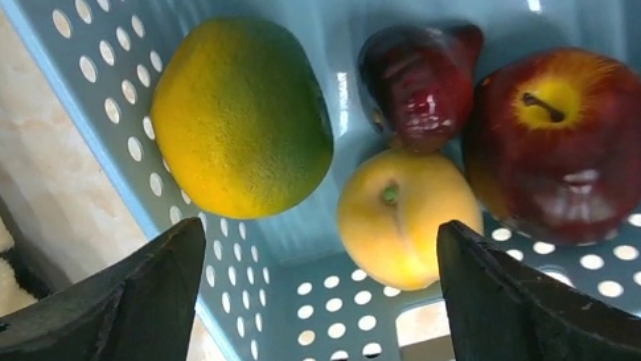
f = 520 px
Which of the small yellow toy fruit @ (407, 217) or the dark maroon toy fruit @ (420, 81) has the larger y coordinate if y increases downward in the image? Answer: the small yellow toy fruit
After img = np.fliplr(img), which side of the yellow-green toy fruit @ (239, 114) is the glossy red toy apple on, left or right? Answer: left
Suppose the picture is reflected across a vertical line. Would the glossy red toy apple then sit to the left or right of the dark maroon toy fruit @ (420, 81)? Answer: left
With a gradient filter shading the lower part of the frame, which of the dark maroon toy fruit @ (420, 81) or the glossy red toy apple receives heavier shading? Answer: the glossy red toy apple
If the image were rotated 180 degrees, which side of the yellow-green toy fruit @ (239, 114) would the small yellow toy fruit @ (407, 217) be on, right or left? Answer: left
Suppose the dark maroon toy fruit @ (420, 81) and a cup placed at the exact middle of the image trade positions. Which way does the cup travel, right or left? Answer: right
